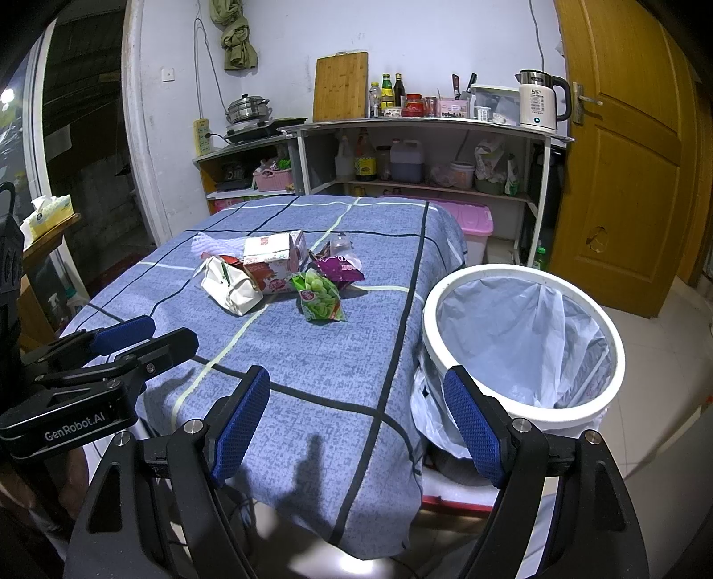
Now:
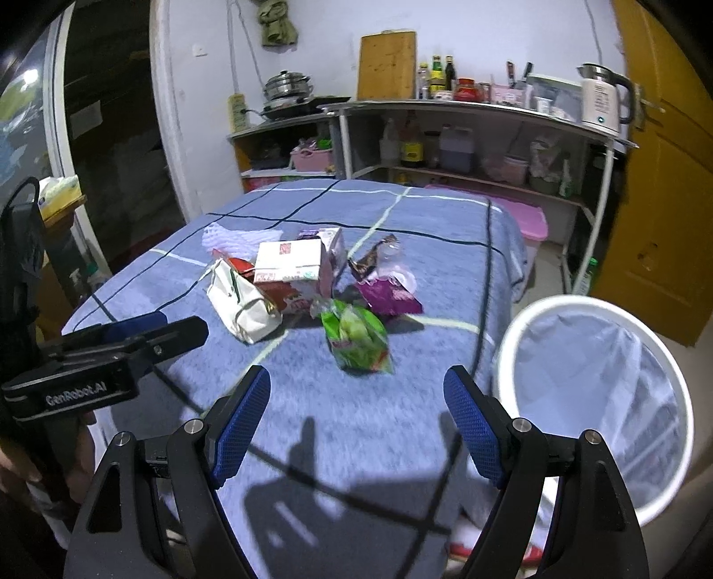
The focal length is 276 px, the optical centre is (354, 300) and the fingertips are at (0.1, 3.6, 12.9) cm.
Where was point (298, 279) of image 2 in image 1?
[275, 260]
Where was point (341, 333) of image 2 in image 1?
[306, 285]
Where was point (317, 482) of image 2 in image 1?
[296, 391]
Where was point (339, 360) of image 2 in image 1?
[307, 314]
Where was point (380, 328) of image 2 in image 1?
[333, 286]
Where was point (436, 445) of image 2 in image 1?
[380, 360]
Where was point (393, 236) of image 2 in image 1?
[343, 234]
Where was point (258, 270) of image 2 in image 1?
[246, 257]
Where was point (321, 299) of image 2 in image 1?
[291, 273]
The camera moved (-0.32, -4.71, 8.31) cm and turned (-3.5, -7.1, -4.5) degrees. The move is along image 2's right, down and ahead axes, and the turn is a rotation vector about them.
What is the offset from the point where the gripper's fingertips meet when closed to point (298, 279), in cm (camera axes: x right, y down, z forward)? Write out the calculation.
Match in image 1: (275, 260)
Lens distortion: small
Corrected for the turn = (275, 260) rotated by (3.5, 7.1, 4.5) degrees = (314, 239)
Parallax in y = 239 − 279 = -40 px
Pixels from centre = 239 − 300 = -61 px
Depth = (focal length × move down − pixels from centre × move ahead) / parallax = (276 × (-4.71) − (-61) × 8.31) / (-40) = (-1299.96 − (-506.91)) / (-40) = -793.05 / (-40) = 19.8 cm
Right of the camera = (x − centre x) × depth / focal length = (298 − 354) × 19.8 / 276 = -4.0 cm
Down from the camera = (y − centre y) × depth / focal length = (279 − 300) × 19.8 / 276 = -1.5 cm
From the fingertips = (right, down, depth) − fingertips = (-4.0, -1.5, 19.8) − (0.1, 3.6, 12.9) = (-4.1, -5.1, 6.9) cm
Would closing now pinch that exact spot? no
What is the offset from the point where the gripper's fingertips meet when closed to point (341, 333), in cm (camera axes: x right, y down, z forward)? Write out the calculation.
Match in image 1: (306, 285)
Lens distortion: small
Corrected for the turn = (306, 285) rotated by (3.5, 7.1, 4.5) degrees = (342, 266)
Parallax in y = 266 − 333 = -67 px
Pixels from centre = 266 − 300 = -34 px
Depth = (focal length × move down − pixels from centre × move ahead) / parallax = (276 × (-4.71) − (-34) × 8.31) / (-67) = (-1299.96 − (-282.54)) / (-67) = -1017.42 / (-67) = 15.2 cm
Right of the camera = (x − centre x) × depth / focal length = (341 − 354) × 15.2 / 276 = -0.7 cm
Down from the camera = (y − centre y) × depth / focal length = (333 − 300) × 15.2 / 276 = 1.8 cm
From the fingertips = (right, down, depth) − fingertips = (-0.7, 1.8, 15.2) − (0.1, 3.6, 12.9) = (-0.8, -1.8, 2.3) cm
Would closing now pinch that exact spot? no
